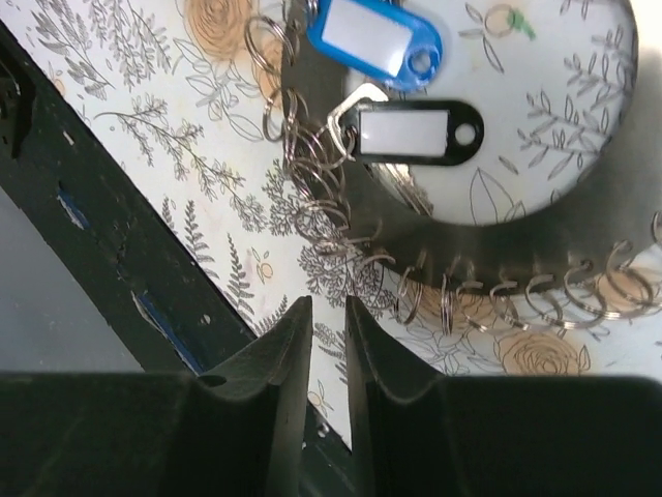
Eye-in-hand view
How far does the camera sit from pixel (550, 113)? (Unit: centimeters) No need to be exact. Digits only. 12
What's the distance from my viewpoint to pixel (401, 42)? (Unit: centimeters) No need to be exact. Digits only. 13
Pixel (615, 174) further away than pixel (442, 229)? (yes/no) No
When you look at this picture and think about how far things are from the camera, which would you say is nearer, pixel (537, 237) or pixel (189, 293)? pixel (537, 237)
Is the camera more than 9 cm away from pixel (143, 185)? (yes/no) Yes
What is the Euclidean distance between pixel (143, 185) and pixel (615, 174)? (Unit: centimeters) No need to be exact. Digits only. 22
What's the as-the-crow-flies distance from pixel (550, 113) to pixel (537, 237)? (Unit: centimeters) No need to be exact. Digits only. 4
